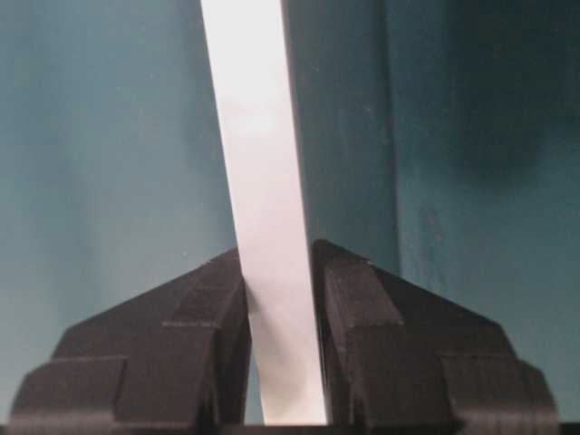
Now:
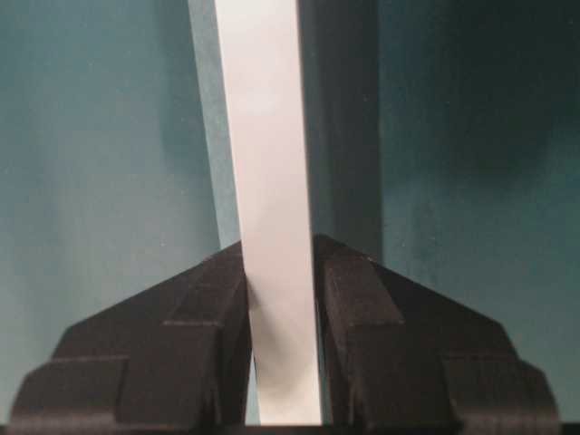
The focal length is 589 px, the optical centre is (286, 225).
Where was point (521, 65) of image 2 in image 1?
[510, 71]
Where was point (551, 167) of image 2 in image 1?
[547, 166]
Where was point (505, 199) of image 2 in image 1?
[505, 199]
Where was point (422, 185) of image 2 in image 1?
[426, 188]
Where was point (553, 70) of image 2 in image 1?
[539, 74]
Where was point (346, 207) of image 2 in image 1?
[356, 211]
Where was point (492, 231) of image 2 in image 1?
[496, 231]
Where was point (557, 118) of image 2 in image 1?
[548, 119]
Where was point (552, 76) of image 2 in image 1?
[539, 80]
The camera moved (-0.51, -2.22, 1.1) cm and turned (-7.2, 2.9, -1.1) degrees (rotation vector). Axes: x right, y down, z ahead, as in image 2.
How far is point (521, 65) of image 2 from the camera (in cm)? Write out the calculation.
Match in image 1: (510, 71)
Lens distortion: small
Without the rotation = (510, 71) rotated by (7.2, -2.9, 1.1) degrees = (489, -3)
Shift in y = -3 − 65 = -68 px
Pixels from centre = -3 − 225 = -228 px
Depth = (focal length × move down − pixels from centre × move ahead) / shift = (589 × (-2.22) − (-228) × 1.1) / (-68) = (-1307.58 − (-250.8)) / (-68) = -1056.78 / (-68) = 15.5 cm
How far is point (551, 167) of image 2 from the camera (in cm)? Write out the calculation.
Match in image 1: (547, 166)
Lens distortion: small
Without the rotation = (547, 166) rotated by (7.2, -2.9, 1.1) degrees = (519, 97)
Shift in y = 97 − 167 = -70 px
Pixels from centre = 97 − 225 = -128 px
Depth = (focal length × move down − pixels from centre × move ahead) / shift = (589 × (-2.22) − (-128) × 1.1) / (-70) = (-1307.58 − (-140.8)) / (-70) = -1166.78 / (-70) = 16.7 cm
